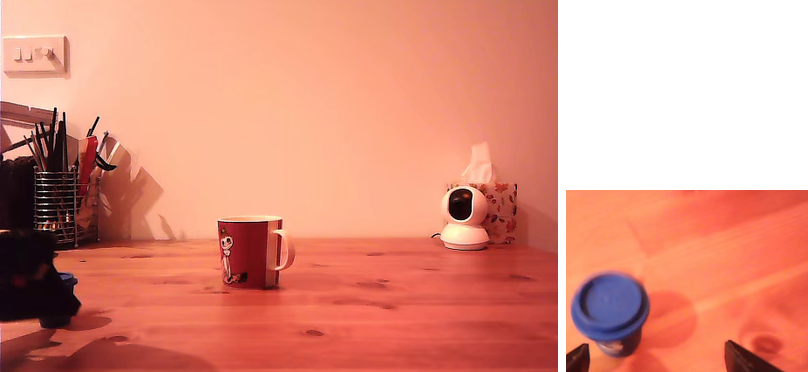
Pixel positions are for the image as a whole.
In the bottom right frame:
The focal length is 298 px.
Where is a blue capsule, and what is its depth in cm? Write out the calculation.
Pixel: (611, 311)
Edges: (580, 287), (641, 331)
Size in the image = sqrt((641 - 580)**2 + (331 - 287)**2) = 75 px
Real size ~ 3.5 cm
Depth = focal length * real size / size in the image = 298 * 3.5 / 75 = 13.9 cm
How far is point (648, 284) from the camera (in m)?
0.189
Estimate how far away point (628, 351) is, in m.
0.157
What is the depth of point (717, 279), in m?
0.189
